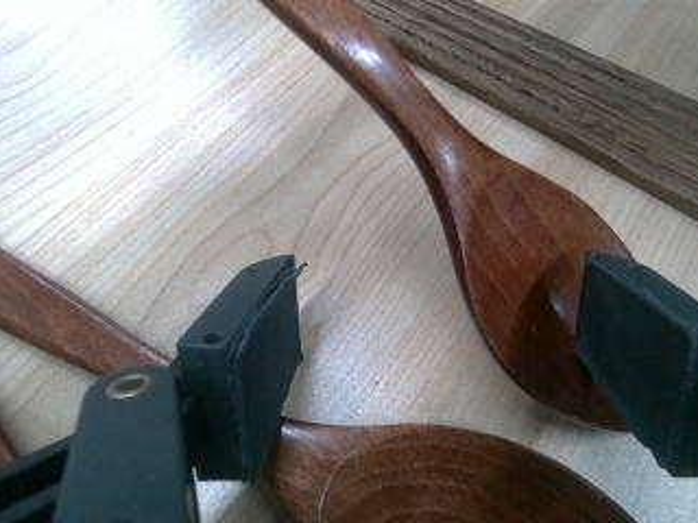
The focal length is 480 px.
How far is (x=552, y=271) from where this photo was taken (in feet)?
0.291

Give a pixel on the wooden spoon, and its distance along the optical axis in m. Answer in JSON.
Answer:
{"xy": [507, 242], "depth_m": 0.089}

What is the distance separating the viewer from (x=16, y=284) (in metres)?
0.113

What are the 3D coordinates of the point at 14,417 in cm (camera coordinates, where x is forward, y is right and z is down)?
(10.1, -6.7, 3.1)

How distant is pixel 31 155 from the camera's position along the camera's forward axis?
5.38 inches

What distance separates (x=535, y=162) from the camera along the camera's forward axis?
136mm

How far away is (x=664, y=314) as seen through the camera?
0.207ft

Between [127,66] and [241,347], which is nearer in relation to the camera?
[241,347]

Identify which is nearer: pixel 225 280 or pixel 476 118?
pixel 225 280

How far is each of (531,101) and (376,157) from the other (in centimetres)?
5.3

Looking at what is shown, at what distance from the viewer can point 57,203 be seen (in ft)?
0.423

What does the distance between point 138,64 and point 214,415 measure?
0.430 ft

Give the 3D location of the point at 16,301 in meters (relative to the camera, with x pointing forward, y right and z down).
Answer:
(0.110, -0.073, 0.009)

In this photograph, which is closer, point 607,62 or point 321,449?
point 321,449

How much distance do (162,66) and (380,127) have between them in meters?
0.072

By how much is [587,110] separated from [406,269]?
0.080 meters

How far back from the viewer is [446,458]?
3.09 inches

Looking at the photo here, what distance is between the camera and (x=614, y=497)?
3.65 inches
